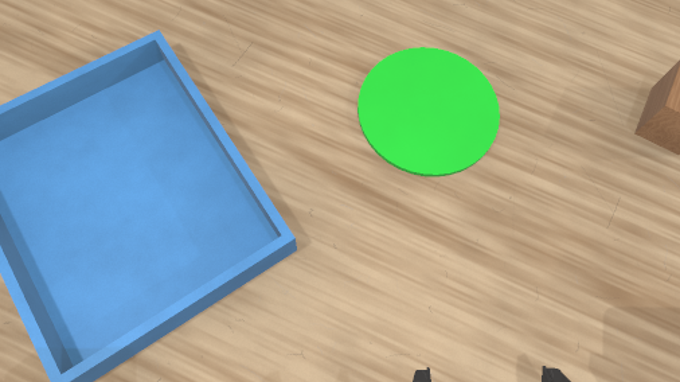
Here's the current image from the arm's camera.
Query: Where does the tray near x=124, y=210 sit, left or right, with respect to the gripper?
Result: left
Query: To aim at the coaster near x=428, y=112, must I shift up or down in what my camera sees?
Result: up
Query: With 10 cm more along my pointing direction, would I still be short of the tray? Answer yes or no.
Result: yes
